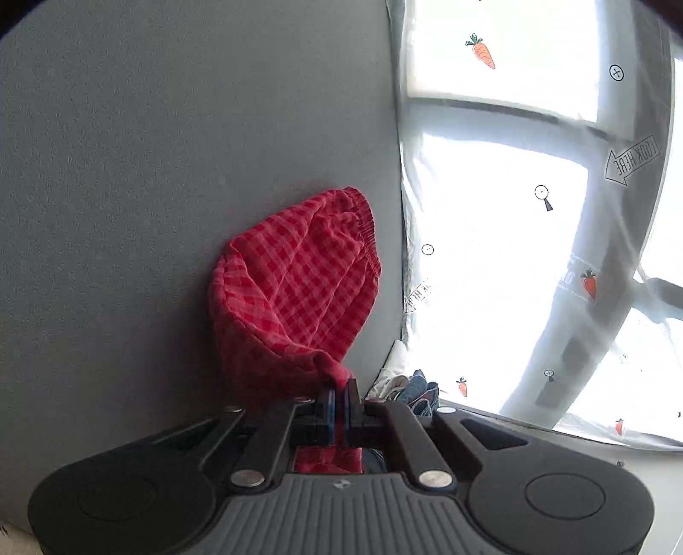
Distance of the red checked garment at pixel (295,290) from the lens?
Maybe 11.9 in.
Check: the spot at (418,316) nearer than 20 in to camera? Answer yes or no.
No.
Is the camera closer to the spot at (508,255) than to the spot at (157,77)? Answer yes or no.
No.
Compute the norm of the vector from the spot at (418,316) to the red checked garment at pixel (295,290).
The distance is about 23.1 in.
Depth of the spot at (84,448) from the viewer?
The spot at (84,448) sits about 5.6 in away.
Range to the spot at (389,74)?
The camera is 16.6 in from the spot at (389,74).
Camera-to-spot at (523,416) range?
33.8 in, roughly.
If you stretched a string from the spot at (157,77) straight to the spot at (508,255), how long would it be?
~25.3 in
